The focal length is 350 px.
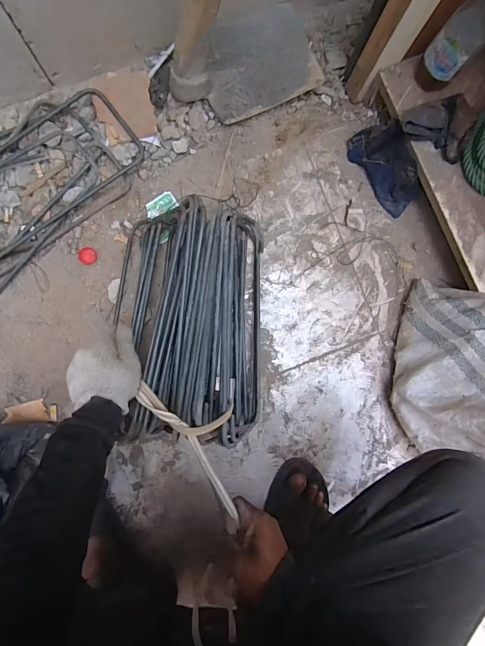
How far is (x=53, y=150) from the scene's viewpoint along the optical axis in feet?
2.063

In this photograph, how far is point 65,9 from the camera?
20.21 inches

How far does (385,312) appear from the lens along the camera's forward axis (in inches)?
26.29

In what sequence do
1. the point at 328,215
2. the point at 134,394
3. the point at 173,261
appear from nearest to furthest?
1. the point at 134,394
2. the point at 173,261
3. the point at 328,215

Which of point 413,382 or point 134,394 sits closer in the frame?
point 134,394

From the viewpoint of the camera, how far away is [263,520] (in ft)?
1.308

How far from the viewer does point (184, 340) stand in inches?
20.87

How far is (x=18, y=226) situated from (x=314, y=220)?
1.757ft

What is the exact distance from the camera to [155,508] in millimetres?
622

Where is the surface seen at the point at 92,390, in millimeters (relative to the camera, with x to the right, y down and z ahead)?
(-187, 84, 435)

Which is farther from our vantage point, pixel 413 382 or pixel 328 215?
pixel 328 215

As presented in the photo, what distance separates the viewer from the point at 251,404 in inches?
24.22

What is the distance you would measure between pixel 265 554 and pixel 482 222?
62.7 centimetres

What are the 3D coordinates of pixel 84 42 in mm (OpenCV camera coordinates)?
(-260, -460, 572)

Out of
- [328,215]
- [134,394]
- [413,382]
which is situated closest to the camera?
[134,394]

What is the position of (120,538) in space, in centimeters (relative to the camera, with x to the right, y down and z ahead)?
(-21.1, 37.4, 60.2)

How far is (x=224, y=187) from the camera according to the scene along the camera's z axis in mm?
652

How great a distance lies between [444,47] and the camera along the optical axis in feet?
1.747

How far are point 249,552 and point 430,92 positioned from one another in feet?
2.519

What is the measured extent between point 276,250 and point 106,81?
423mm

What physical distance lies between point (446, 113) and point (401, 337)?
38.5cm

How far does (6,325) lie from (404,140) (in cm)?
76.9
